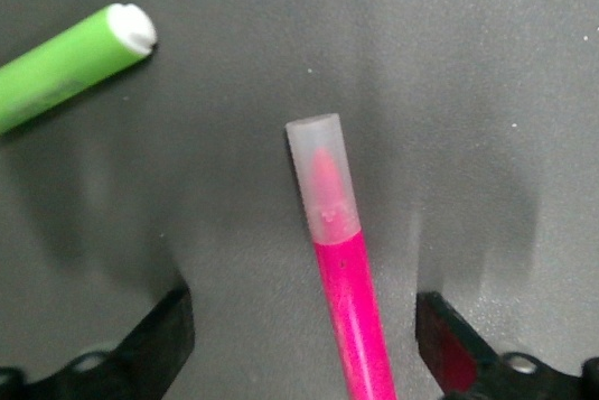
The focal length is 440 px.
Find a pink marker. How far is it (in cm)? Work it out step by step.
Pixel: (315, 138)
Edge pixels: (321, 275), (368, 265)
Apparent size = sqrt((368 - 321)^2 + (275 - 265)^2) = 48 px
True size: about 1.5 cm
Depth = focal length * true size / apparent size = 440 * 1.5 / 48 = 13.8 cm
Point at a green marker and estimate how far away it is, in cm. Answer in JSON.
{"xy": [113, 38], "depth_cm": 11.4}
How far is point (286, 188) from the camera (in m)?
0.133
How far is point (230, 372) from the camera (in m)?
0.149
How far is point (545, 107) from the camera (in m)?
0.122
